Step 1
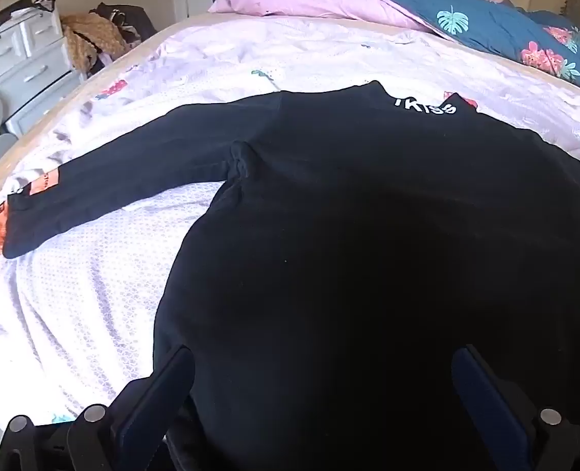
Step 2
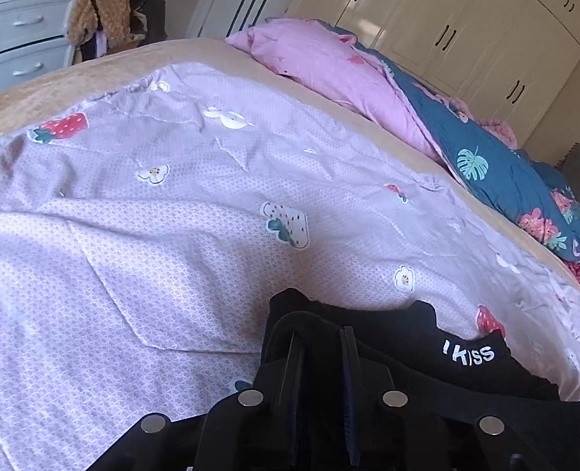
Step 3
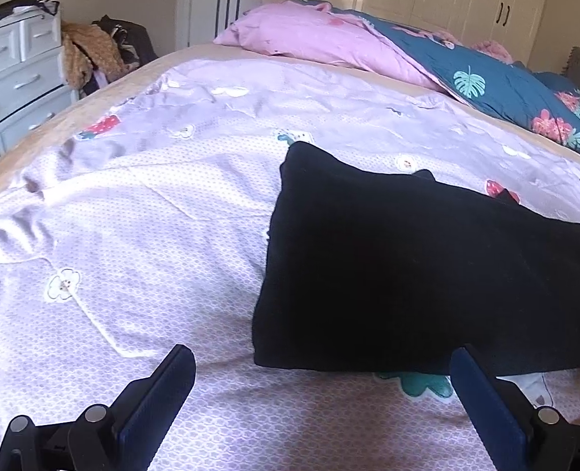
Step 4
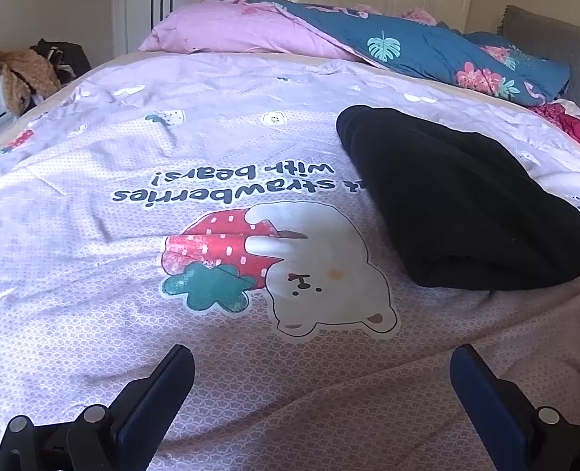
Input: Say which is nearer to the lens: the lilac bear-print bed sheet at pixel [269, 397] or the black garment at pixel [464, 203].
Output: It looks like the lilac bear-print bed sheet is nearer.
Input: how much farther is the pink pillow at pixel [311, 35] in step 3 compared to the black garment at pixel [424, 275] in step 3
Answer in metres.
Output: By about 0.765 meters.
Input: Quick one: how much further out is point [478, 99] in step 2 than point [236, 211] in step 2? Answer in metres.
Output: About 1.903 meters further away.
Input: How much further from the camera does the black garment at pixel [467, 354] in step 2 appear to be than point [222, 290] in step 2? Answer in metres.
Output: by 0.046 meters
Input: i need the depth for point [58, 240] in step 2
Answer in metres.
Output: Looks like 0.186 meters.
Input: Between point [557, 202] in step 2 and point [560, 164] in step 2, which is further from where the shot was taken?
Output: It would be point [560, 164] in step 2.
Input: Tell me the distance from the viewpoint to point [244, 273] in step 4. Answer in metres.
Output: I'd estimate 0.203 meters.
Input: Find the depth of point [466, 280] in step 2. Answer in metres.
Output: I'd estimate 0.405 meters.
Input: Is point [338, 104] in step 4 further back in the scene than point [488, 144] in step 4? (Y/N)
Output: Y
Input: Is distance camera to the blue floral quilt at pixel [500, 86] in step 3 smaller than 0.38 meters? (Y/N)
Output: N
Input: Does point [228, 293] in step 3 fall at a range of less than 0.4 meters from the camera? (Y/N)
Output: Y
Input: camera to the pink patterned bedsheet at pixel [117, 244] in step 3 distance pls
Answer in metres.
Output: 0.228 meters or so.
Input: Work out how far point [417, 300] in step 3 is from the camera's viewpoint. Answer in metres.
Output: Maybe 0.198 meters.
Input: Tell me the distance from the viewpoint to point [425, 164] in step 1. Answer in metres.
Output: It's 0.274 meters away.
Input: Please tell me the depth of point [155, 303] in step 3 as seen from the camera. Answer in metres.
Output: Looks like 0.192 meters.
